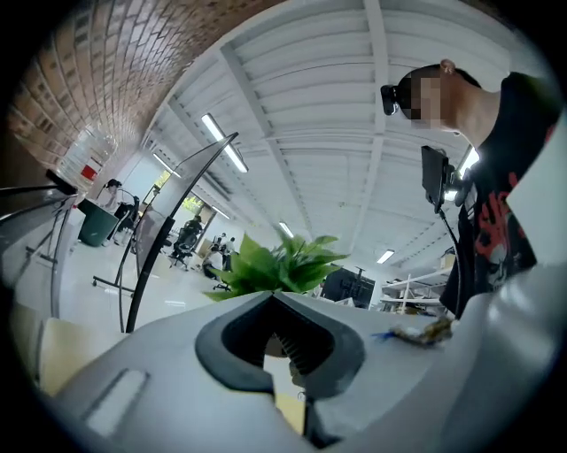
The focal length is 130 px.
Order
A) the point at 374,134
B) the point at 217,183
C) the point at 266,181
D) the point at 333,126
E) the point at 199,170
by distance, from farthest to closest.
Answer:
the point at 217,183, the point at 266,181, the point at 333,126, the point at 374,134, the point at 199,170

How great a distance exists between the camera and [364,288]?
225.7cm

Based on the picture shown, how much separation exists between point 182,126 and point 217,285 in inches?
157.23

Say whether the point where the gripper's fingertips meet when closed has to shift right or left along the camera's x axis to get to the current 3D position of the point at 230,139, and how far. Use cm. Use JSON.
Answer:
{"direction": "left", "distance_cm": 30.4}

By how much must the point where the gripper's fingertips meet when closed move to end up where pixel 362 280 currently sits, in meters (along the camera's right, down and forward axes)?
(1.543, 1.043, 2.228)

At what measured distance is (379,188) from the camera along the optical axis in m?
1.924

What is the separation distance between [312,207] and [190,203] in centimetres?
391.9

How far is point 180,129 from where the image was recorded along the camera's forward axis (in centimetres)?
226.4

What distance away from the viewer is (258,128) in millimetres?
1654

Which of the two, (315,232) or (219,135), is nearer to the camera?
(219,135)

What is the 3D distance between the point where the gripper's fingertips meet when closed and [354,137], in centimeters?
197.4

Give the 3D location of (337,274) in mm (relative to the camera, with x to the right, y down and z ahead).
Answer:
(1010, 962, 2408)

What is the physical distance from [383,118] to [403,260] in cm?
455.8

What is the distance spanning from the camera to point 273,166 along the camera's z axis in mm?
2583

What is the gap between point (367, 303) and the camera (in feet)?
6.956

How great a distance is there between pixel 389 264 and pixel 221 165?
626.3 cm

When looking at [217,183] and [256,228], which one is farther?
[256,228]

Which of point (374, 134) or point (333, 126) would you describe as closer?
point (374, 134)

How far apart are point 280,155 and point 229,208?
2.950 m

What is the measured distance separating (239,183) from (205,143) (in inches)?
55.35

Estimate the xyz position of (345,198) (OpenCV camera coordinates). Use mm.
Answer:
(1215, -542, 2542)

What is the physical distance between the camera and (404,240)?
2741 mm

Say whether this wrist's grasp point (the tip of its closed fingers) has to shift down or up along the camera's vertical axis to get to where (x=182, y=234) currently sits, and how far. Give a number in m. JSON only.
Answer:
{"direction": "down", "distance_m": 0.205}

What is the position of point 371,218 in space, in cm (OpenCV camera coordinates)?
(193.4, -16.1, 267.9)

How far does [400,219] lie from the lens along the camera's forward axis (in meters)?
2.268

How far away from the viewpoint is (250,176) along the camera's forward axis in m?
3.230

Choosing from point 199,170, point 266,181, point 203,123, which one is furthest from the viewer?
point 266,181
